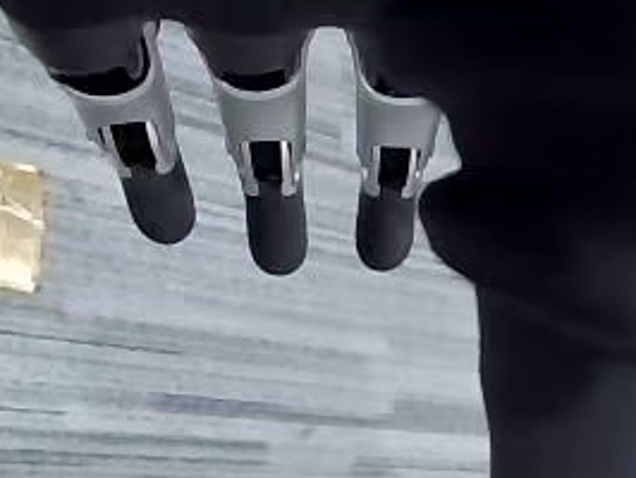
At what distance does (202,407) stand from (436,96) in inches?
22.20

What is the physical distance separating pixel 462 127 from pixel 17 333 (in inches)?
22.46

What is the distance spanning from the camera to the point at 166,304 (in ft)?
2.04

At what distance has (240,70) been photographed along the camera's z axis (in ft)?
0.44

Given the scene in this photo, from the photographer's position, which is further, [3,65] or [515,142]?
[3,65]

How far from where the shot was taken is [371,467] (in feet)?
2.08

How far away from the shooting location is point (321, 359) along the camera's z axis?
25.70 inches

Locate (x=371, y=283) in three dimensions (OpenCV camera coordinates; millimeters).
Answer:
(52, 43, 695)

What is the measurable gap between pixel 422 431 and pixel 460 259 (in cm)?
62.5

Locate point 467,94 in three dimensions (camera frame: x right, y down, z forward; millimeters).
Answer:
(13, -13, 66)

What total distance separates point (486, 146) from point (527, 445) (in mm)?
29

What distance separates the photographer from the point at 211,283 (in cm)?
64.1

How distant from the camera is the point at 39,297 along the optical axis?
1.945ft

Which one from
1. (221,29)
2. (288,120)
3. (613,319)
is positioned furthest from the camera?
(288,120)

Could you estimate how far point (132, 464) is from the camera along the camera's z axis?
57.1cm

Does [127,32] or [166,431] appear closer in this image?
[127,32]

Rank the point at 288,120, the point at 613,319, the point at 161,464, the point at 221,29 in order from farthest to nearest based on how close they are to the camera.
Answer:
the point at 161,464 → the point at 288,120 → the point at 221,29 → the point at 613,319

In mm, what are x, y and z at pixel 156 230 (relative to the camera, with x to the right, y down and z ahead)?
(-38, -1, 184)

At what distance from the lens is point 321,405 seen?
2.097 feet

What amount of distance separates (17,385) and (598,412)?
0.57m

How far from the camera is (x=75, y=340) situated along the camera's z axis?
1.936 ft

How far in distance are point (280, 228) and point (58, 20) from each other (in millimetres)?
86
